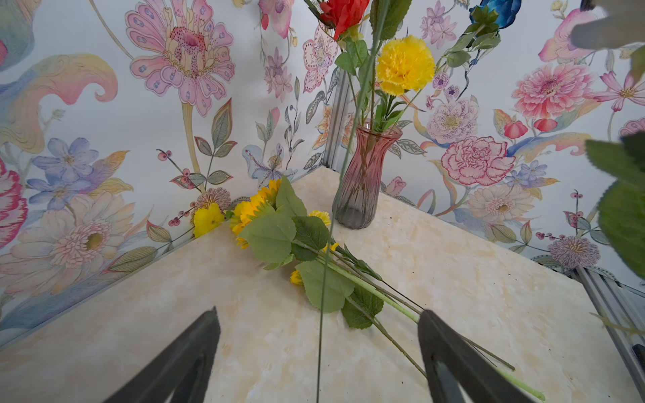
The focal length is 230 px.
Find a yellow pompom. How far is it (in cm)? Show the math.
Position in the image: (404, 64)
Edges: (376, 73), (433, 59)
Size in the image = √((433 - 376)² + (73 - 59)²) = 59 px
Real size ≈ 7.0 cm
Distance = focal length × real size / size in the image = 230 × 7.0 / 59 = 27.3 cm
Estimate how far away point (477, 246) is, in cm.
55.9
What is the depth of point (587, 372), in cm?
34.7
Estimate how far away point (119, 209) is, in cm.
31.3
